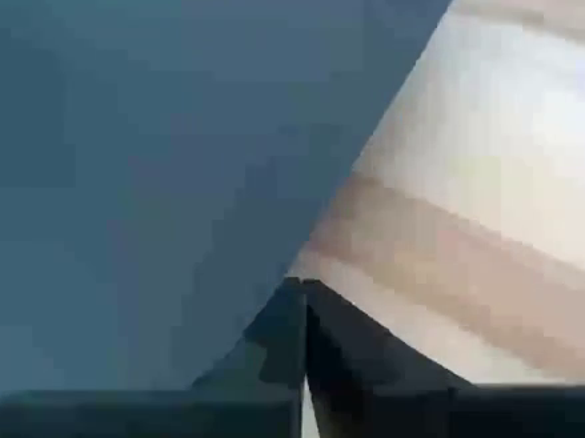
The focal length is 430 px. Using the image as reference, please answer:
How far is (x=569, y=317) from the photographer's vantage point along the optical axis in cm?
12.7

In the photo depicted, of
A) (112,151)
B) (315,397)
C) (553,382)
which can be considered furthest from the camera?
(112,151)

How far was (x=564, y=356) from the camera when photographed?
0.12 m

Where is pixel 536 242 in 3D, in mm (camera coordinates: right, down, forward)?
(72, 7, 132)

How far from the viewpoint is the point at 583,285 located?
0.421ft

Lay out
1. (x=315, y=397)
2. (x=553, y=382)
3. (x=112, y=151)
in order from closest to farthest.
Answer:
(x=315, y=397), (x=553, y=382), (x=112, y=151)

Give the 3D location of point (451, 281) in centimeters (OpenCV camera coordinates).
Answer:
(4.8, 1.9, 13.3)

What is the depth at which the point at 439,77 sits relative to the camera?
0.484 feet

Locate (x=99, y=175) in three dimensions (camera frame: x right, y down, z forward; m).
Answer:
(-0.069, -0.016, 0.150)

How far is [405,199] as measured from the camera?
140 mm

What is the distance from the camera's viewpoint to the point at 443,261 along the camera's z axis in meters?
0.14

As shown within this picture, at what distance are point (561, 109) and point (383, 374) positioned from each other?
120mm

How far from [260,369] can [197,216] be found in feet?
0.29

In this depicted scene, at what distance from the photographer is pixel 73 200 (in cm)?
15.0

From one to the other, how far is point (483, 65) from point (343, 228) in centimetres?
7.1

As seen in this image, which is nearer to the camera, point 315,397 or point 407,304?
point 315,397

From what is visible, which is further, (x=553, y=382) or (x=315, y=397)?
(x=553, y=382)

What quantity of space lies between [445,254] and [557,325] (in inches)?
1.42

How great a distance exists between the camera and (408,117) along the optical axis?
0.478ft

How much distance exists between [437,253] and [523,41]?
7.6cm

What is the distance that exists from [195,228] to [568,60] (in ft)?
0.43

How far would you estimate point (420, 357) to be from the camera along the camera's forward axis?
6.8cm
